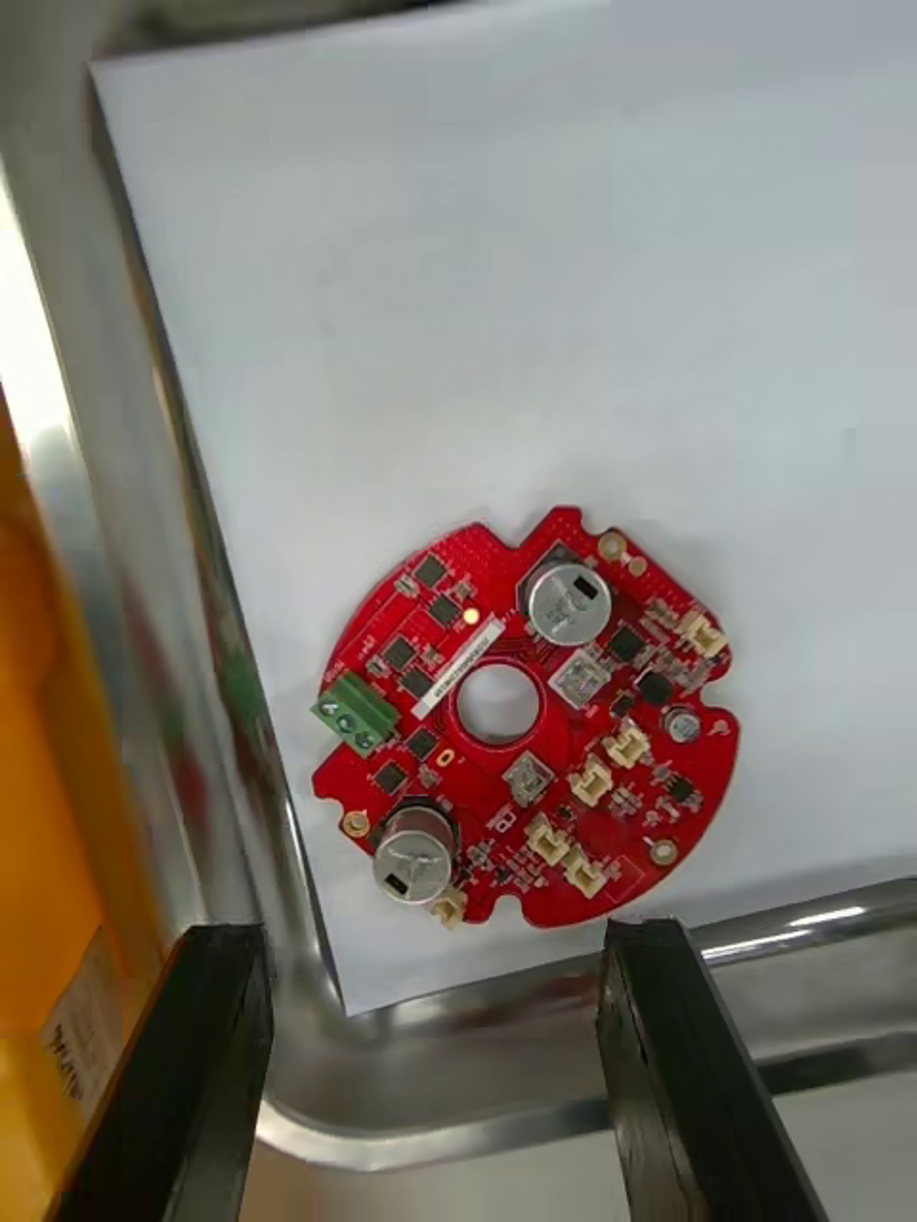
[INFO] depth of the circuit board at (x=574, y=745): 0.165 m
[INFO] required jaw opening for the circuit board at (x=574, y=745): 0.088 m
